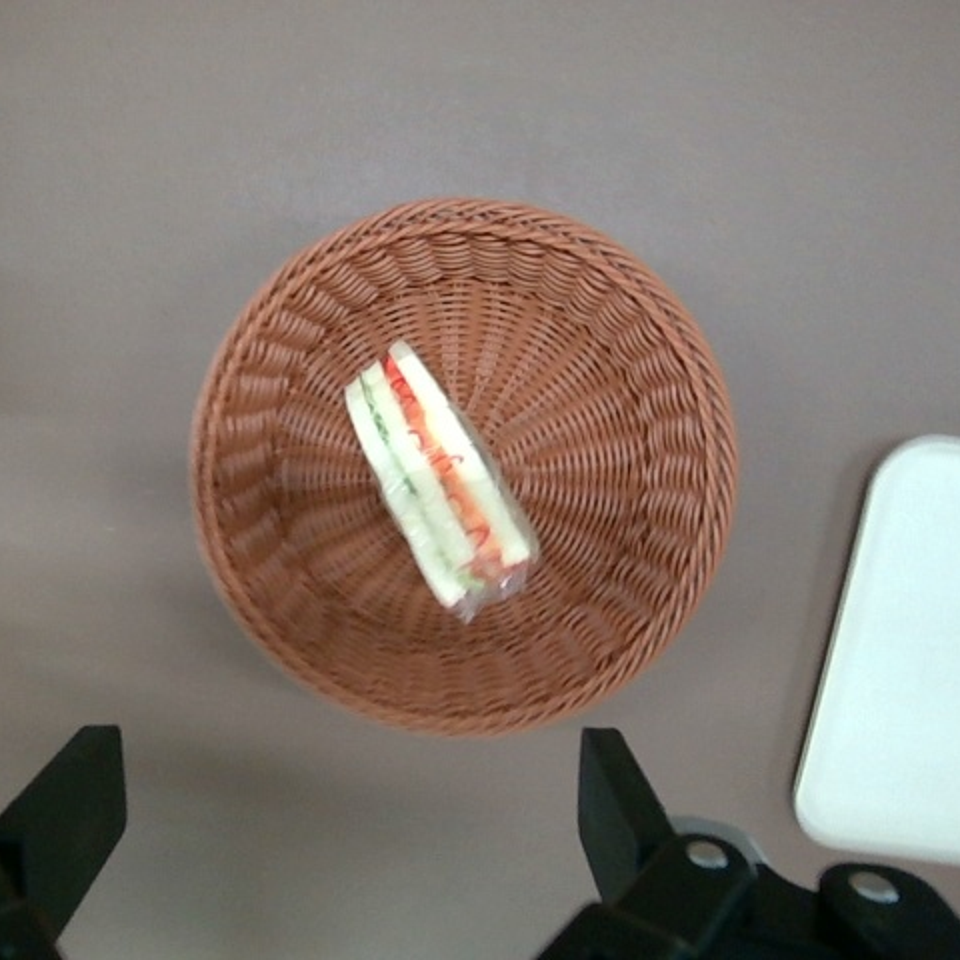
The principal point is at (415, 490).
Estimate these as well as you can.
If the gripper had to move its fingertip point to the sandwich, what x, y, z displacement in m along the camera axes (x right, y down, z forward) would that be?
(0.022, -0.057, 0.206)
